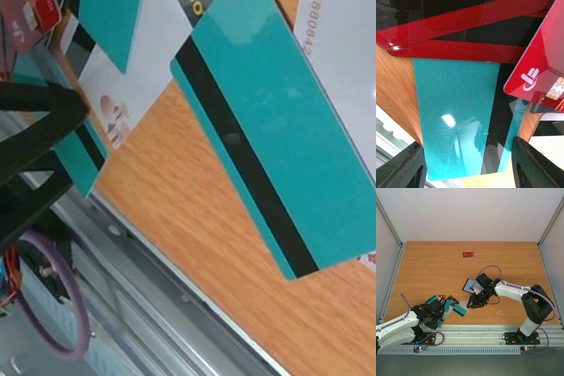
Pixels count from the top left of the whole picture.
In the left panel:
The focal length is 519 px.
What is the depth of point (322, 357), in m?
0.184
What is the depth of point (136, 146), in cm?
22.0
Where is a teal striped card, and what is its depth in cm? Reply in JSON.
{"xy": [284, 134], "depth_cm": 15.3}
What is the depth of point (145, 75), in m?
0.193
